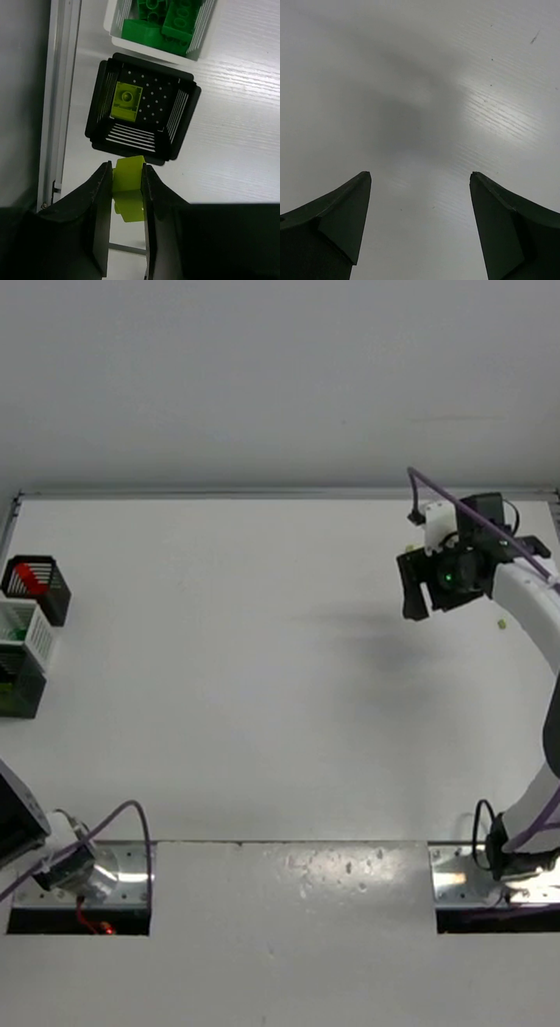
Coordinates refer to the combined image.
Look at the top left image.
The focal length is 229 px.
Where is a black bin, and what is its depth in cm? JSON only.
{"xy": [182, 117], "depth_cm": 20.1}
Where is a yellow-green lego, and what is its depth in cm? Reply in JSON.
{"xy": [128, 173], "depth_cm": 14.7}
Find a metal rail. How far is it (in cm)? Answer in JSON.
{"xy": [60, 87], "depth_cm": 33.5}
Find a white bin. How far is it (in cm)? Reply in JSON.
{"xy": [114, 27], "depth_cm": 19.1}
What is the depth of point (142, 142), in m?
0.24
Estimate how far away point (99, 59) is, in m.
0.28
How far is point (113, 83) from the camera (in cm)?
25.6
